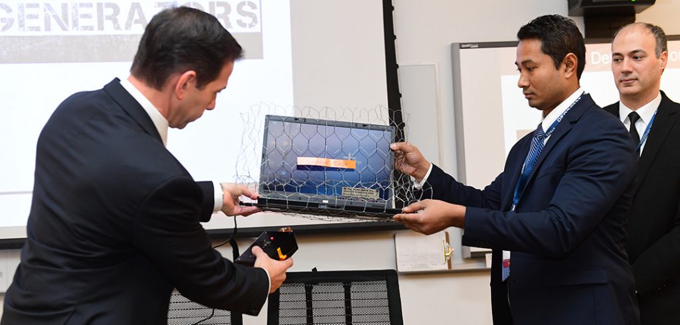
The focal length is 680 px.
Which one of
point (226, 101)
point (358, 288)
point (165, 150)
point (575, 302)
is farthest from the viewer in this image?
point (226, 101)

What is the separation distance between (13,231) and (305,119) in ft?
5.81

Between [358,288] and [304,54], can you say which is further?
[304,54]

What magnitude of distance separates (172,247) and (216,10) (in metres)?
1.92

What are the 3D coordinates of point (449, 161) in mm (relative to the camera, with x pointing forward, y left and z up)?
(3248, -523, 5)

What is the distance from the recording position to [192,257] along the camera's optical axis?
137cm

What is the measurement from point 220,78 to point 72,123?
314mm

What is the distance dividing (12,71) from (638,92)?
254cm

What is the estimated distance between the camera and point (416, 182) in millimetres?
2271

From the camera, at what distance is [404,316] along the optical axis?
10.5 feet

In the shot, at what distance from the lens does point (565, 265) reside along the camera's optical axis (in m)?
1.81

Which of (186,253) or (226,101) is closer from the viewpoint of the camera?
(186,253)

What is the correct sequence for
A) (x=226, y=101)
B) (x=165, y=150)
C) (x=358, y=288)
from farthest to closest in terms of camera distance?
(x=226, y=101), (x=358, y=288), (x=165, y=150)

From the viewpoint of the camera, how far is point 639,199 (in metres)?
2.32

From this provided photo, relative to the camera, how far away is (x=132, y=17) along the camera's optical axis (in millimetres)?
2996

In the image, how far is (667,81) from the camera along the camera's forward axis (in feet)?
10.9

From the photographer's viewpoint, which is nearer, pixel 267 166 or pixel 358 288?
pixel 267 166

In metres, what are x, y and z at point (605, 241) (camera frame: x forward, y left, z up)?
(1.83, -0.71, -0.21)

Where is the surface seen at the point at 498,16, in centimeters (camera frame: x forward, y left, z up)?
(329, -76, 70)

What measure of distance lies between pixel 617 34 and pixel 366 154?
1.32 m

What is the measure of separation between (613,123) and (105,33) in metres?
2.16

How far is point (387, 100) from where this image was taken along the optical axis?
121 inches

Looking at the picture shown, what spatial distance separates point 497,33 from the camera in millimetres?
3287
